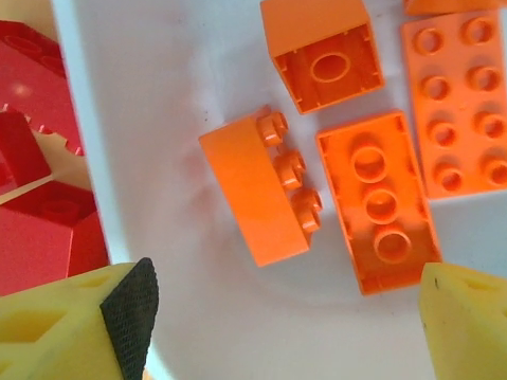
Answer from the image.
If a gripper meant to grasp the rightmost of the orange lego at <323, 55> or the red lego at <3, 58> in the image slipped onto the other one, which did it end up grasping? the red lego
Of the orange brick at <455, 50> or the orange lego at <323, 55>, which would a left-moving sweep hit last? the orange lego
Reading the image from right to left, which do you come to first, the red lego at <3, 58> or the orange brick at <455, 50>? the orange brick
